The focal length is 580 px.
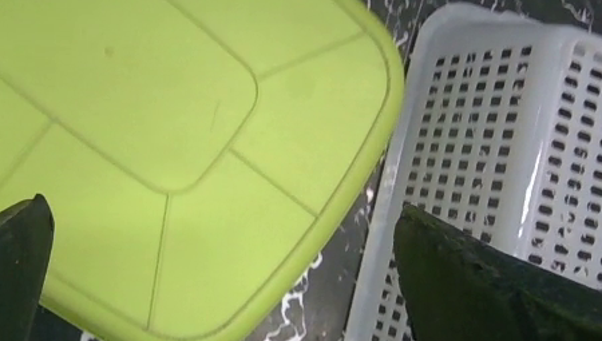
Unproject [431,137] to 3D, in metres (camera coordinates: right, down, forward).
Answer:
(0.088, -0.024, 0.410)

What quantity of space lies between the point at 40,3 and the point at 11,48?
0.093 feet

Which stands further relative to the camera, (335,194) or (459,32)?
(459,32)

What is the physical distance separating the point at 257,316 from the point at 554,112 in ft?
0.665

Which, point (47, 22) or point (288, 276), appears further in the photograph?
point (288, 276)

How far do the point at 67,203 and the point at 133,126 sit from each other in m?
0.052

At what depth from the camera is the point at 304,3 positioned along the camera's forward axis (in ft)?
1.064

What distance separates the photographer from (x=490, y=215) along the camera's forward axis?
1.172ft

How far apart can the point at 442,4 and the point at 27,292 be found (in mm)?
388

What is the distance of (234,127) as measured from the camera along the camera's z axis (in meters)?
0.313

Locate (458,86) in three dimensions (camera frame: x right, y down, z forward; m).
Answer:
(0.104, -0.057, 0.400)

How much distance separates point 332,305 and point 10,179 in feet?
0.771

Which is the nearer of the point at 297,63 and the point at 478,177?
the point at 297,63

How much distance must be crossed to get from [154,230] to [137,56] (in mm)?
92

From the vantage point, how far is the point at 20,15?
278 millimetres

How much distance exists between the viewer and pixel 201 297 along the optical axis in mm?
307

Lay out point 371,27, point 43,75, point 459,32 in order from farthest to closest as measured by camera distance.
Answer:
1. point 459,32
2. point 371,27
3. point 43,75

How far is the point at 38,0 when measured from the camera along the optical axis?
0.919 ft

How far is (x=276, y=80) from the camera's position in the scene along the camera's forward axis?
320 mm

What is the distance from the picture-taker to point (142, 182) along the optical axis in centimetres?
29.7

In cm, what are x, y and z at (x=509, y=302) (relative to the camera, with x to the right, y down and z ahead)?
(3.1, 2.0, 9.2)

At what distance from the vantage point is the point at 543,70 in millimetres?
349

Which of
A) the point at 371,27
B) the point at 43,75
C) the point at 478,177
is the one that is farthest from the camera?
the point at 478,177
